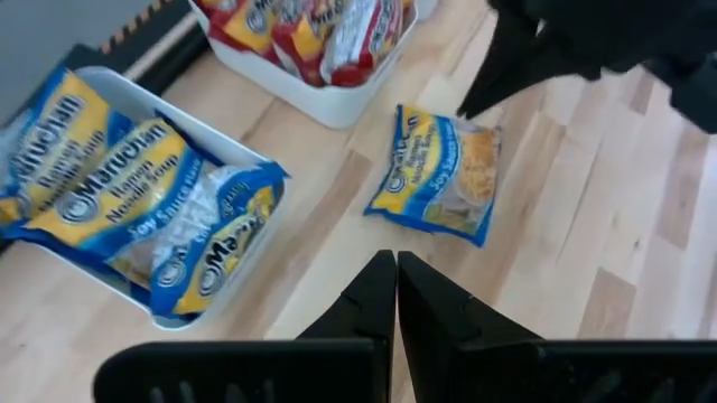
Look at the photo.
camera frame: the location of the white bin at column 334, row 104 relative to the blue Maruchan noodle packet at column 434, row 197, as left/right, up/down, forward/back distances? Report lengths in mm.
Left: 97 millimetres; up: 90 millimetres; back: 1 millimetre.
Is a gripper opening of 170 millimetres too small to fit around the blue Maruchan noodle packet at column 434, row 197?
No.
